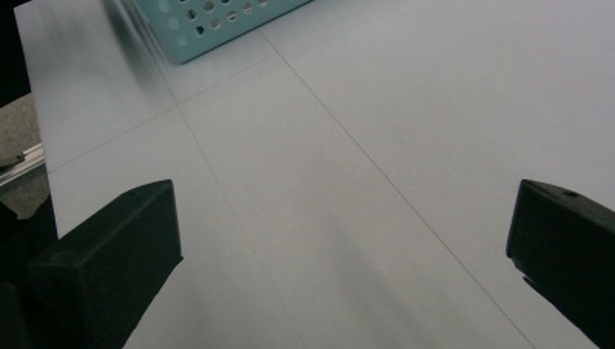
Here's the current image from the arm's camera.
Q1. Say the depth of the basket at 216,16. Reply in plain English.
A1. About 267 millimetres.

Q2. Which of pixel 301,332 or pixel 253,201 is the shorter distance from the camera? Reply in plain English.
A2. Pixel 301,332 is closer.

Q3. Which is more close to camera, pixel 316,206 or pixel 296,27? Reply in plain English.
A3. Pixel 316,206 is nearer the lens.

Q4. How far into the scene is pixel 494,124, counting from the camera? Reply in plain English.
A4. Roughly 218 millimetres.

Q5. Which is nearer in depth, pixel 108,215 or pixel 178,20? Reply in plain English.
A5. Pixel 108,215, by the look of it.

